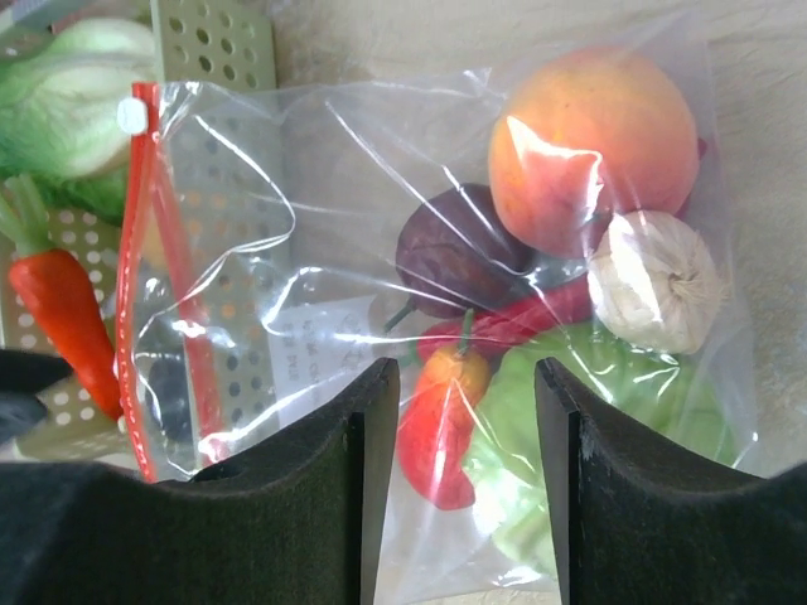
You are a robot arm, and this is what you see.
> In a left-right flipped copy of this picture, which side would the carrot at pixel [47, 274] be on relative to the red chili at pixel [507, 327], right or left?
Right.
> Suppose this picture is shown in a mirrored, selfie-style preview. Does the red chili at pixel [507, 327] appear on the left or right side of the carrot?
Left.
